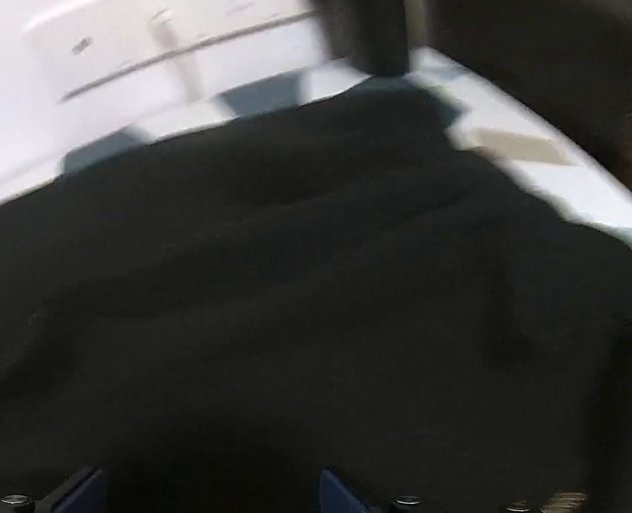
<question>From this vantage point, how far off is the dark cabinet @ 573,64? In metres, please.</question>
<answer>about 0.393 m</answer>
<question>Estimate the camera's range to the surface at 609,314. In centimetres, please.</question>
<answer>about 23.2 cm</answer>
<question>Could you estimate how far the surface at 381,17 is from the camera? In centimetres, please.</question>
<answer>about 48.3 cm</answer>
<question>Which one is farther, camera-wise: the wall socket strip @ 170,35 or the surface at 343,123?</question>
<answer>the wall socket strip @ 170,35</answer>
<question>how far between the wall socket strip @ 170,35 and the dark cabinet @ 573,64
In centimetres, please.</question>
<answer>about 40.0 cm</answer>
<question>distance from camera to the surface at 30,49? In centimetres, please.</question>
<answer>about 43.5 cm</answer>
